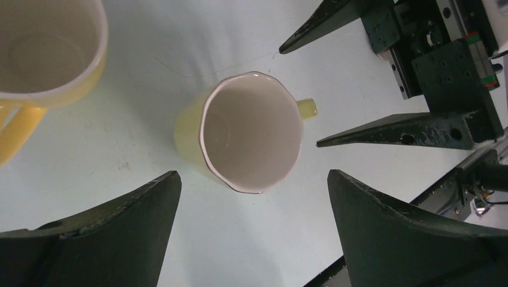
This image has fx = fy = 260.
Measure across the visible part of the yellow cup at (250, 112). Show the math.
Physical span ≈ 8.1 cm
Edge pixels: (216, 180), (269, 76)
Span in pixels = √((269 - 216)² + (180 - 76)²) = 117 px
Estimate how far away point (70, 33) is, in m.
0.21
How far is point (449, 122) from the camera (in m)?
0.15
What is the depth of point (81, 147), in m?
0.22
